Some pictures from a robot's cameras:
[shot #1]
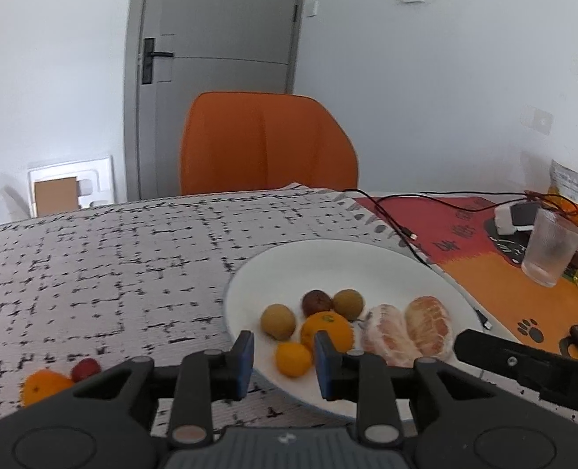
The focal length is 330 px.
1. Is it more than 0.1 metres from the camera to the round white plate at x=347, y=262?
Yes.
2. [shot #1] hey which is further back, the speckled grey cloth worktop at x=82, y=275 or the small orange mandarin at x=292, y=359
The speckled grey cloth worktop.
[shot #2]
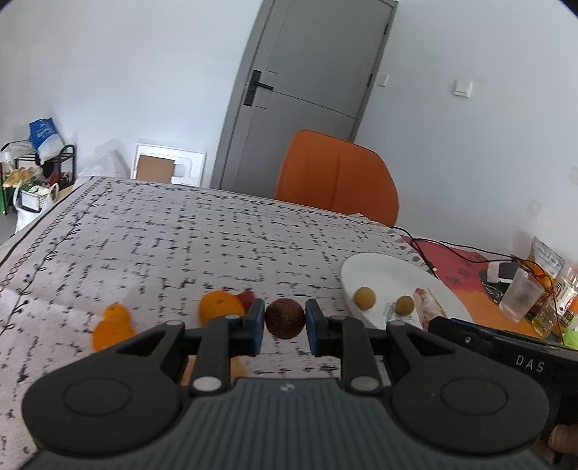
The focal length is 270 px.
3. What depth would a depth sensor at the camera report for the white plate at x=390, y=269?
About 0.377 metres.
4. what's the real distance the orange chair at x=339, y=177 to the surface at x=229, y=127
About 0.977 metres.
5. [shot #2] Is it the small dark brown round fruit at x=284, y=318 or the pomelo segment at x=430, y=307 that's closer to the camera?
The small dark brown round fruit.
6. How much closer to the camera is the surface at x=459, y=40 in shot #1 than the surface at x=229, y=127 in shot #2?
0.783 metres.
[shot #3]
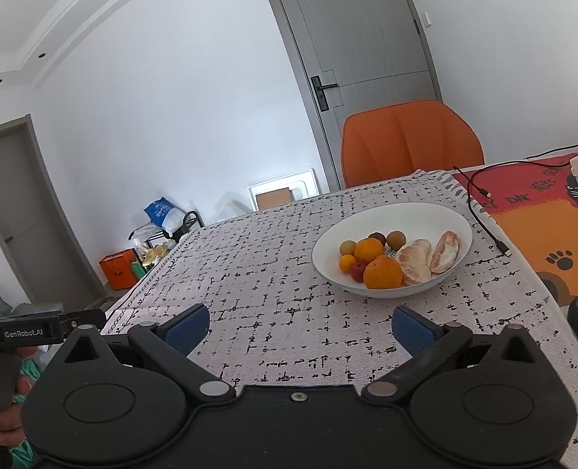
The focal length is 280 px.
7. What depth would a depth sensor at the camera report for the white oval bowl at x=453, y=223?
About 0.325 metres.
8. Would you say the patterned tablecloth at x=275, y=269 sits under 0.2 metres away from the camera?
No.
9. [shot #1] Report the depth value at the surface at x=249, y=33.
About 1.445 metres.
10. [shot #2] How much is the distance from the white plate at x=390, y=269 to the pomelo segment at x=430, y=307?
About 0.183 metres.
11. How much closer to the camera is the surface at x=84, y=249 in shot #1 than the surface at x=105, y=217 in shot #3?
1.906 metres.
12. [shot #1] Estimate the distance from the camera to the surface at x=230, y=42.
About 1.428 metres.
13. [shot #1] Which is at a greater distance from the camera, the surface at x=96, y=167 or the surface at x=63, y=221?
The surface at x=96, y=167.
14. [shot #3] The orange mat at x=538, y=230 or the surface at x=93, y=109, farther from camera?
The surface at x=93, y=109.
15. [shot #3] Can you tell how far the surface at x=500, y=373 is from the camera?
About 0.050 metres.
